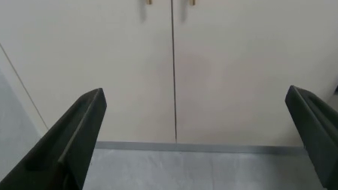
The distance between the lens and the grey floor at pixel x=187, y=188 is 28 inches.
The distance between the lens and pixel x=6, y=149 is 22 inches.
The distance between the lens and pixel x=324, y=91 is 20 inches.
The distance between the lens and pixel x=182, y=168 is 30 inches.
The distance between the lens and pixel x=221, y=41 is 18 inches.
